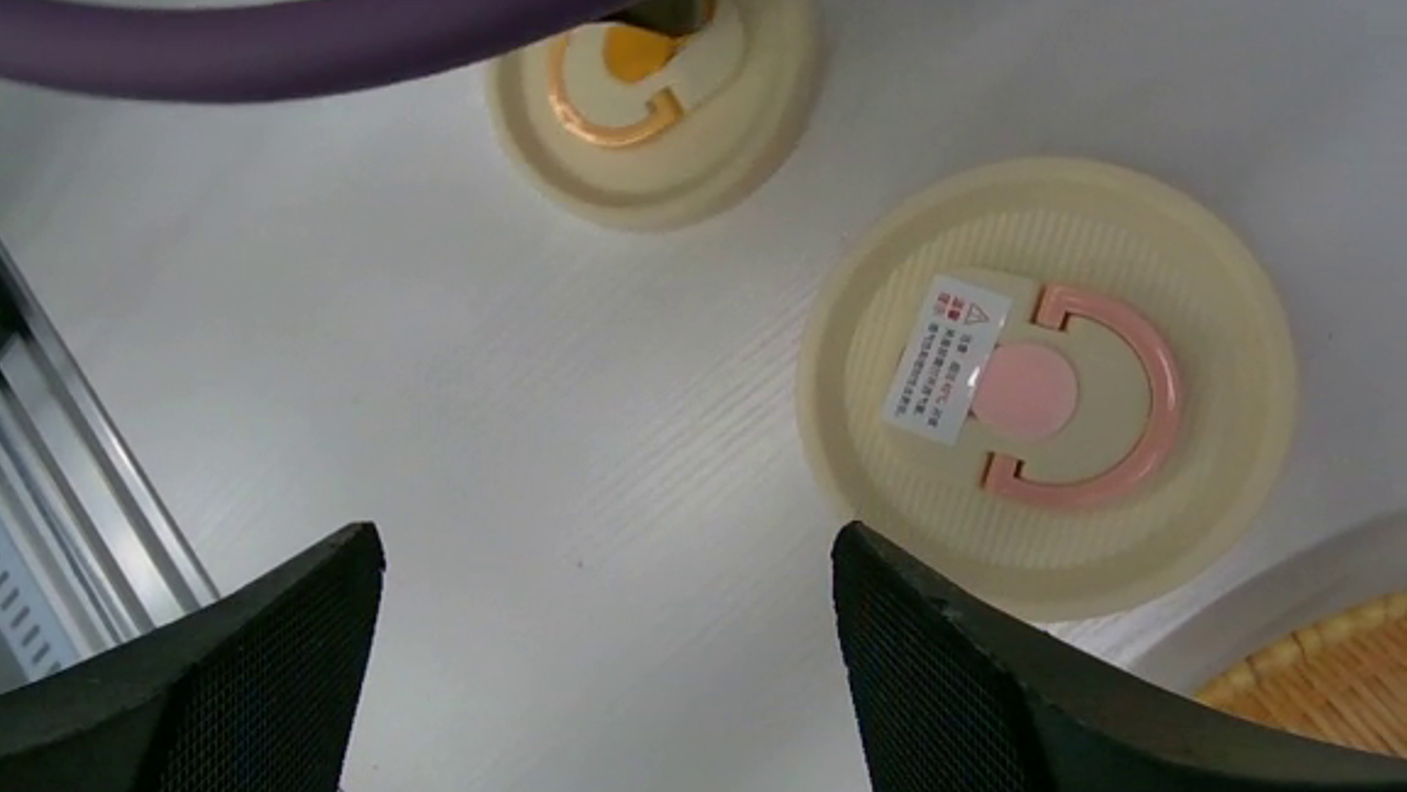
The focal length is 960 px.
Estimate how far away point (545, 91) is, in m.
0.337
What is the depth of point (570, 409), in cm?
35.6
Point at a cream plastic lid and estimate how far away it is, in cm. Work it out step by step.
Location: (1041, 233)
Edge pixels: (854, 256), (1260, 505)
Apparent span = √((1260 − 854)² + (505 − 256)²) = 476 px
True span ≈ 11.0 cm
Depth = focal length × true span / apparent span = 960 × 11.0 / 476 = 22.2 cm
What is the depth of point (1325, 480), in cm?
26.8
